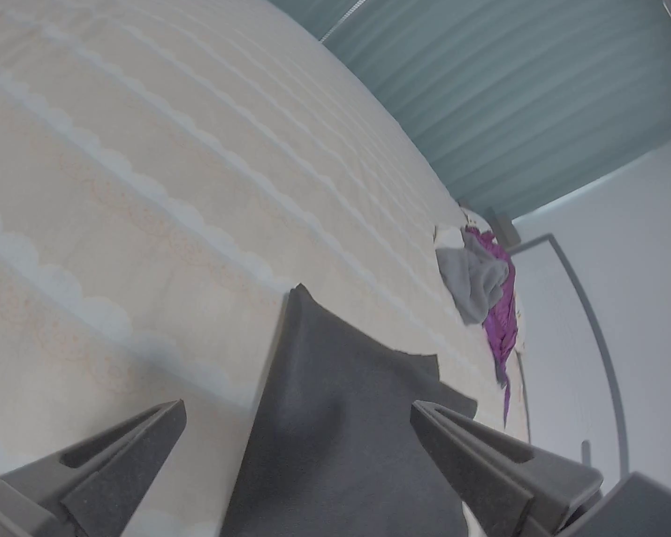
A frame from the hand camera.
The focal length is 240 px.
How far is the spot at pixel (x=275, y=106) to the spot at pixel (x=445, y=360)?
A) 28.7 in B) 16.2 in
B)
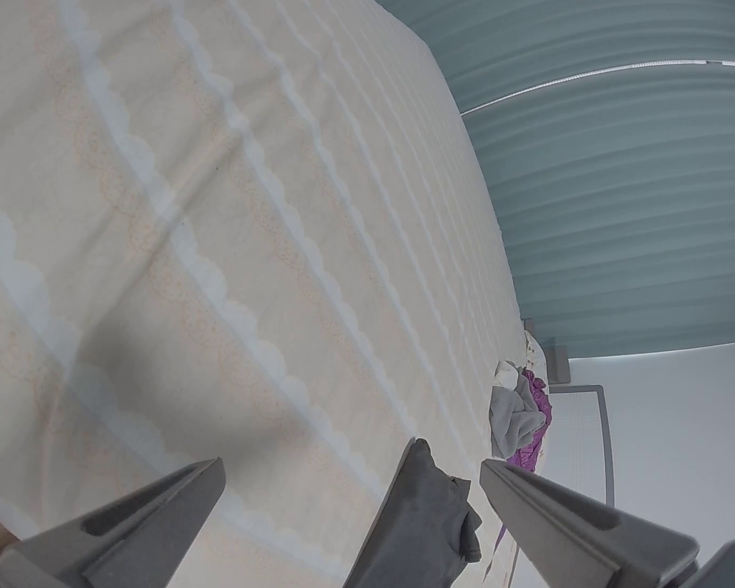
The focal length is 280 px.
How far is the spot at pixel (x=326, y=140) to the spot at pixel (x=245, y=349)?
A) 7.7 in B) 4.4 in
A)
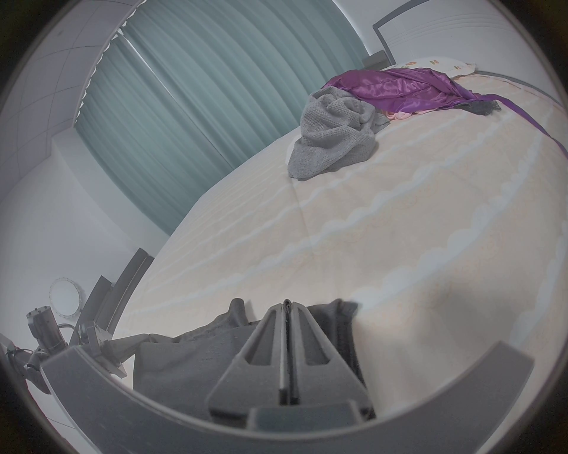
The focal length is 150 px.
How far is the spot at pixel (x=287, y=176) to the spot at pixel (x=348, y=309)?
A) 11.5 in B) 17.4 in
A)
